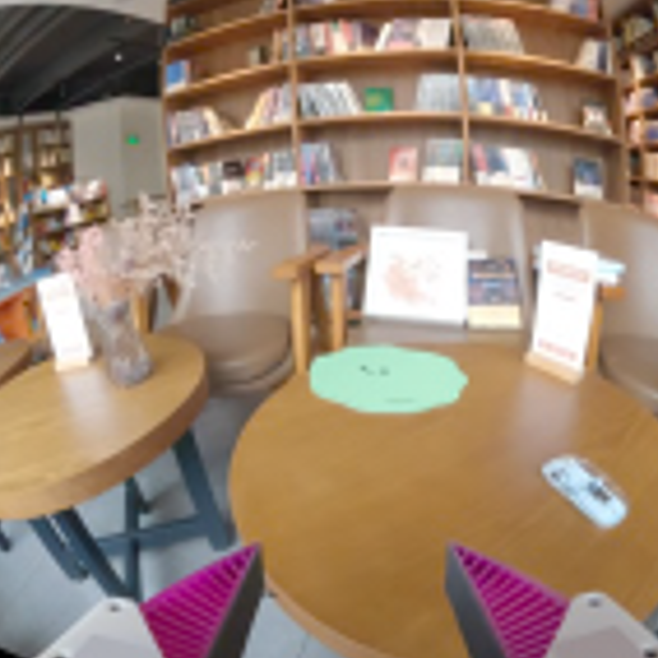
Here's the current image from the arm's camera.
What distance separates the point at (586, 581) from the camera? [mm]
About 246mm from the camera.
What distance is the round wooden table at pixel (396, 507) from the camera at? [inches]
Roughly 14.6in.
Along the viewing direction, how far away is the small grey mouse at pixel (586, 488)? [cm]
Estimated at 33.9cm.
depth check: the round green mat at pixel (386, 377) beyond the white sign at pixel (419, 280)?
no
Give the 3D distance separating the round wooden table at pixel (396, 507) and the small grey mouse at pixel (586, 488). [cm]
About 20.7cm, straight-line.
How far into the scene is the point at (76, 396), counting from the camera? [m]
Approximately 0.646m.
